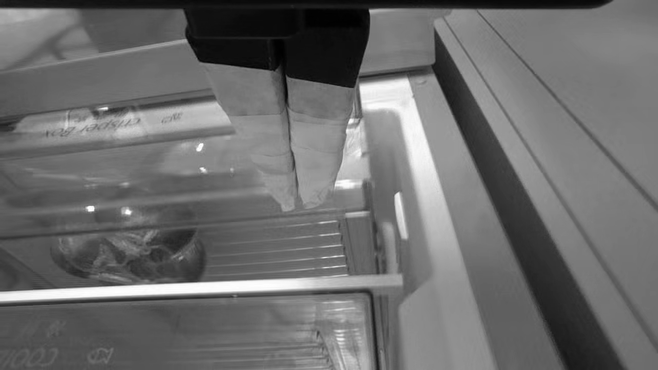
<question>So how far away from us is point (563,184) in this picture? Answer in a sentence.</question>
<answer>The camera is separated from point (563,184) by 234 millimetres.</answer>
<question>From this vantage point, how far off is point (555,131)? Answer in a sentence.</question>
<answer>The distance from the camera to point (555,131) comes out to 264 millimetres.</answer>
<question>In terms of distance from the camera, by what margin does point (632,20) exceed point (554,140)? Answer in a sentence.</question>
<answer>The depth of point (632,20) exceeds that of point (554,140) by 128 millimetres.</answer>
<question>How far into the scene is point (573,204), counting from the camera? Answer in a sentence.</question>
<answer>In this image, the depth of point (573,204) is roughly 220 millimetres.</answer>
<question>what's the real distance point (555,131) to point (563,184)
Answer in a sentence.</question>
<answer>The Euclidean distance from point (555,131) to point (563,184) measures 55 millimetres.</answer>
